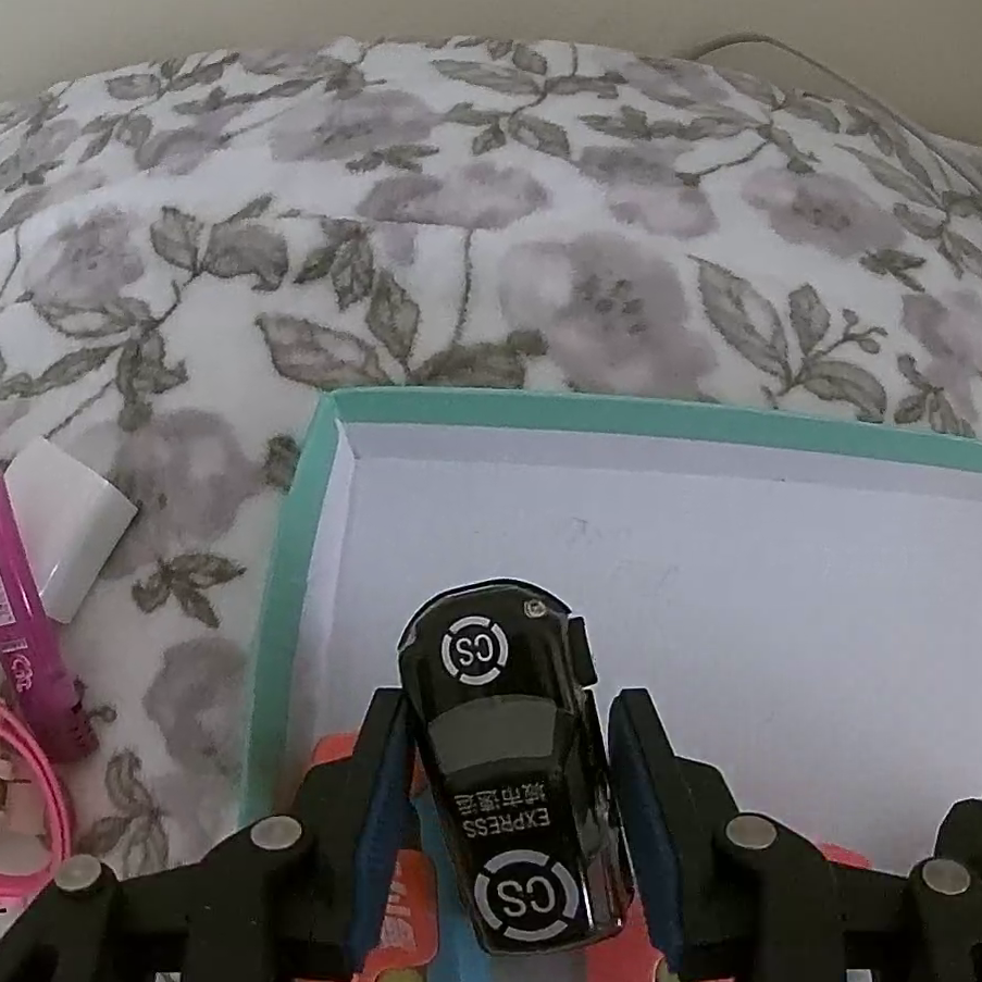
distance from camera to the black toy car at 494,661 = 11 cm.
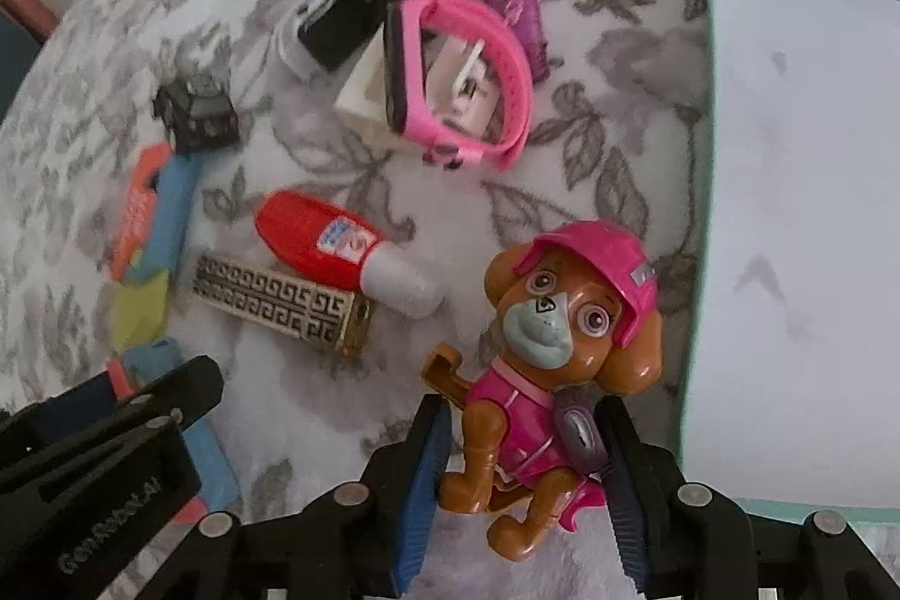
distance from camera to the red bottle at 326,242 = 14 cm.
